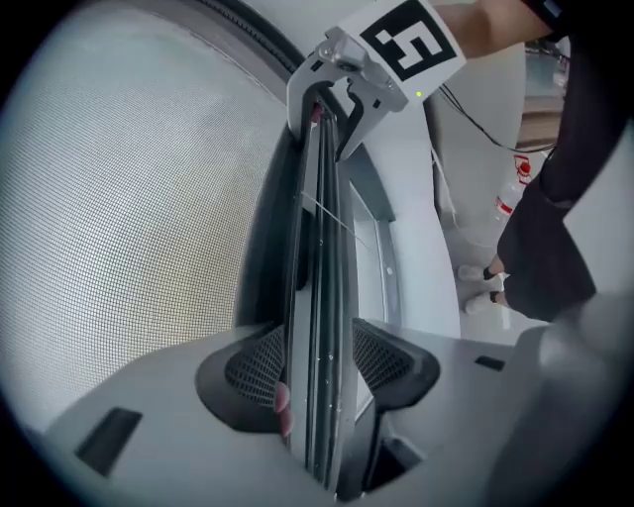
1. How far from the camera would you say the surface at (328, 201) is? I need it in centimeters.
The depth is 22.4 cm.
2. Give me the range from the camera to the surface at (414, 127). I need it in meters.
The depth is 0.372 m.
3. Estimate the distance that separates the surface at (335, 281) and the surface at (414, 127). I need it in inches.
Roughly 23.5 in in a straight line.
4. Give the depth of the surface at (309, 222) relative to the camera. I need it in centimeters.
I'd say 20.9 cm.
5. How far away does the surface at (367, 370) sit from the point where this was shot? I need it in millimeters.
74 mm.
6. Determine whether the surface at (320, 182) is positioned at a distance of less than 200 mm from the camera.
No.
